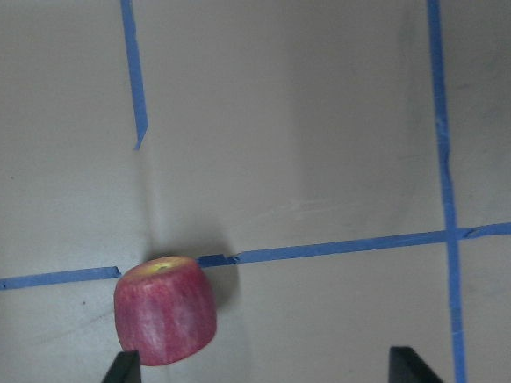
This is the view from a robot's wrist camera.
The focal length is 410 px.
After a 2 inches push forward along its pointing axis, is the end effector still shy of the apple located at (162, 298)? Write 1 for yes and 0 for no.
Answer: 1
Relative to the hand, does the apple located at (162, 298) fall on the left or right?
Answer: left
